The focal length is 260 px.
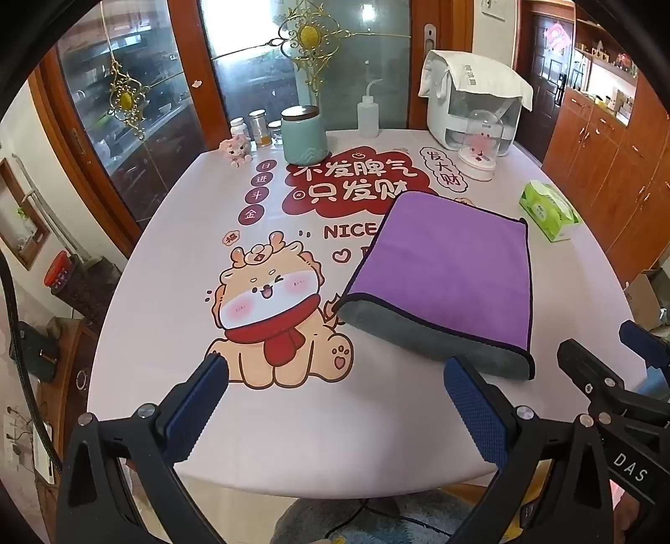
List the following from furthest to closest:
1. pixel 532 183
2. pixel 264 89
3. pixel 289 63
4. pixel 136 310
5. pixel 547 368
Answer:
pixel 264 89, pixel 289 63, pixel 532 183, pixel 136 310, pixel 547 368

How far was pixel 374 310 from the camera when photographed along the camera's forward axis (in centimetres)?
32.9

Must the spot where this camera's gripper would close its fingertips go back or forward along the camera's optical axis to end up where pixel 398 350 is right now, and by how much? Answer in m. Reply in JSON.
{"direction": "forward", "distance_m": 0.187}

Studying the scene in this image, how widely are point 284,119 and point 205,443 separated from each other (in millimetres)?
633

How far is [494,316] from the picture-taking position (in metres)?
0.324

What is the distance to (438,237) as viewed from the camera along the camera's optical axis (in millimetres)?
416

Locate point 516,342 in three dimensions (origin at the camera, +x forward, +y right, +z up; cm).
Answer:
(29.6, 26.3, -8.5)

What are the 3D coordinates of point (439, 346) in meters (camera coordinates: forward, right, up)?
(0.301, 0.134, -0.080)

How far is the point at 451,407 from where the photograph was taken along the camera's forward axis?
26.7 centimetres

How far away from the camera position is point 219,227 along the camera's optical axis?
484 millimetres

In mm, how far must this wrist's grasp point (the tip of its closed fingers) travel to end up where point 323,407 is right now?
191

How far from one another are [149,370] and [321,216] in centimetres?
40.9

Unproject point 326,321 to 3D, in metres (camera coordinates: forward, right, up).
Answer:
(0.350, -0.008, -0.052)

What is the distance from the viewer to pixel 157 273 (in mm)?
430

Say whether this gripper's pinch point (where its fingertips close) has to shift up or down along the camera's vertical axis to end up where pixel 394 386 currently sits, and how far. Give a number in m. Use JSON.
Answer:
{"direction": "down", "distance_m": 0.091}

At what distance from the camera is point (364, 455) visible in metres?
0.247

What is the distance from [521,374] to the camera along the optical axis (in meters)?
0.254

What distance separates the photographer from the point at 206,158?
0.703m

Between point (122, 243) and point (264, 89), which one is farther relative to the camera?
point (122, 243)

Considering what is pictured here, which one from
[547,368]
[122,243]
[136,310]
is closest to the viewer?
[547,368]

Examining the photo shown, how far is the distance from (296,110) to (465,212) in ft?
1.457

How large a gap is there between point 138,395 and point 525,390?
1.883 ft

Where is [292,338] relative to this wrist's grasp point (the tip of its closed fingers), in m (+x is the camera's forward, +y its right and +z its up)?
(0.209, -0.054, -0.039)

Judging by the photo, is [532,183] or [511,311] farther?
[532,183]

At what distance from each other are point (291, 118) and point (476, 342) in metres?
0.564

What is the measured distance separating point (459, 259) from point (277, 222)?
33.2cm

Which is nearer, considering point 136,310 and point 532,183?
point 136,310
